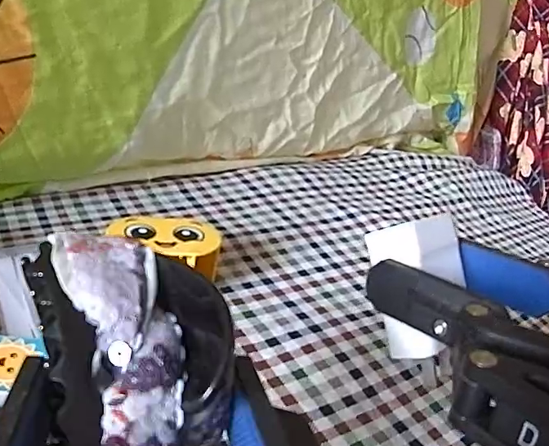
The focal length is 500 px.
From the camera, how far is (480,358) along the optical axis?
10.6 cm

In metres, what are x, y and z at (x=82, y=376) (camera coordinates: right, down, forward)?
(-0.038, 0.031, 0.092)

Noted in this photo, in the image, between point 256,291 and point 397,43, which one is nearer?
point 256,291

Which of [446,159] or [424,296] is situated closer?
[424,296]

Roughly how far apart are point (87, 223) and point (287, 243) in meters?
0.135

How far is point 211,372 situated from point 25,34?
9.31 inches

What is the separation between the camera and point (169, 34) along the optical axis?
0.311 m

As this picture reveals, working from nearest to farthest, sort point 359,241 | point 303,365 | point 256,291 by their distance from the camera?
point 303,365 < point 256,291 < point 359,241

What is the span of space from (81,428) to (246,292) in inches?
7.83

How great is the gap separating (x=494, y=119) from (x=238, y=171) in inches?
19.64

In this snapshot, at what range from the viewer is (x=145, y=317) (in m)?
0.102

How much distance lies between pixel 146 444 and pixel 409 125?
0.520 metres

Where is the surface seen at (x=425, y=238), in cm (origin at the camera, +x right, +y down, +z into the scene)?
(5.4, 0.5, 17.2)

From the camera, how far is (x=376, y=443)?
203mm

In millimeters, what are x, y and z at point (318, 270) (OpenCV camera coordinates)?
(29, 30, 319)

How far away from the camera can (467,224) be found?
0.438m

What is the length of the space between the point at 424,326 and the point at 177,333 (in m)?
0.081

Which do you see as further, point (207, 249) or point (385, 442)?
point (207, 249)

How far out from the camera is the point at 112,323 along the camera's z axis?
0.100 meters

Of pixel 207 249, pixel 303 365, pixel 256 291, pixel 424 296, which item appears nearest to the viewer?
pixel 424 296

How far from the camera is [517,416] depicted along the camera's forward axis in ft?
0.304

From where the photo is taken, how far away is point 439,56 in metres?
0.538

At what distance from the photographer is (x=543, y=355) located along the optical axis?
0.111 meters
